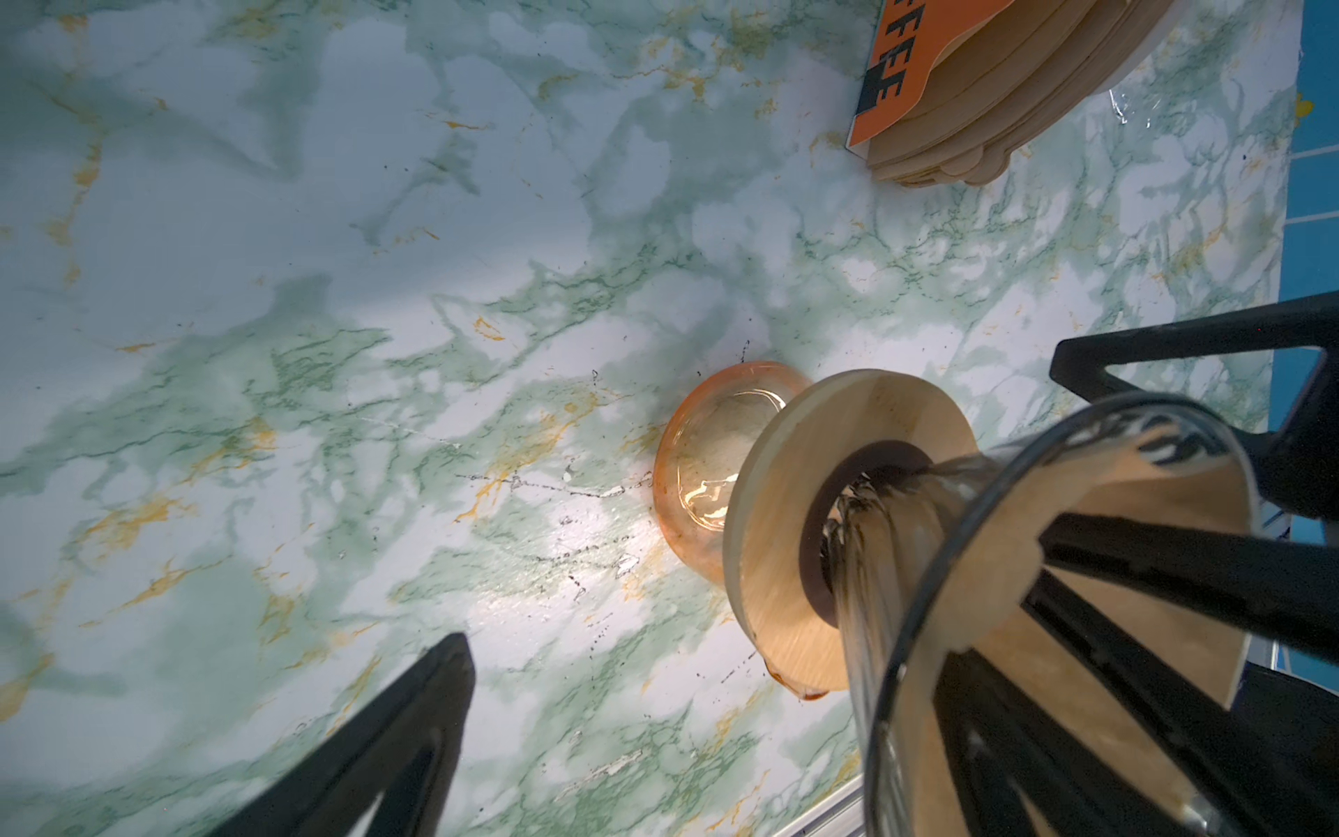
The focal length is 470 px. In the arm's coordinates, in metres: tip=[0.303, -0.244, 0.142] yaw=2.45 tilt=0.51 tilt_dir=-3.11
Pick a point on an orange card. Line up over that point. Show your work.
Orange card: pixel (890, 97)
Spot straight below the gripper: (582, 470)
Error right in the picture: about 0.142 m
Error up in the picture: about 0.159 m
Picture right, in the arm's axes = (cos(yaw), sin(yaw)) = (cos(2.45), sin(2.45)) = (-0.770, 0.638)
Picture up, in the arm's axes = (-sin(yaw), cos(yaw)) = (-0.638, -0.770)
Move = error right * picture right + error up * picture up = 0.142 * (-0.770, 0.638) + 0.159 * (-0.638, -0.770) = (-0.211, -0.032) m
Goal = tip + move = (0.303, -0.244) + (-0.211, -0.032) = (0.092, -0.276) m
Distance to move = sqrt((-0.211)^2 + (-0.032)^2) = 0.213 m
Lined up to begin with (within 0.02 m)? 0.213 >= 0.02, so no
